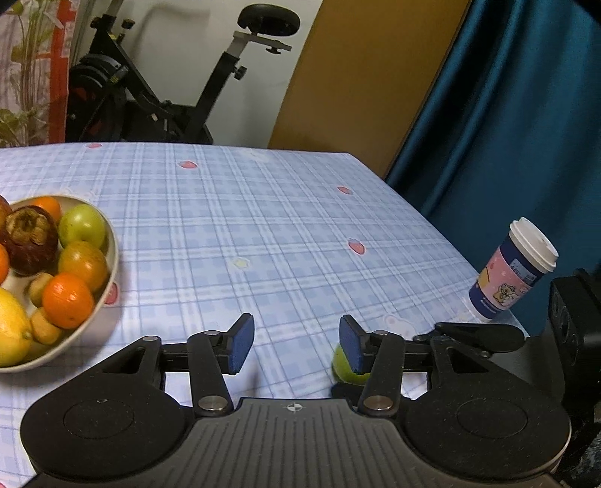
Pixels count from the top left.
Find the distance between the spot at (521, 162) and the camera. Measure in centimetres. Number only.
Answer:
40.4
What's the depth to the spot at (442, 142)? Measure in centimetres. Number only.
Answer:
58.7
Estimate the real-world distance between the spot at (334, 269) and the spot at (217, 125). Measure in centimetres. Number only.
Answer:
114.9
distance camera the spot at (334, 269)
Measure in centimetres. Number only.
Answer:
31.8
how far is the spot at (442, 142) from the spot at (248, 109) in real life
Measure in centimetres. Number only.
Answer:
89.5
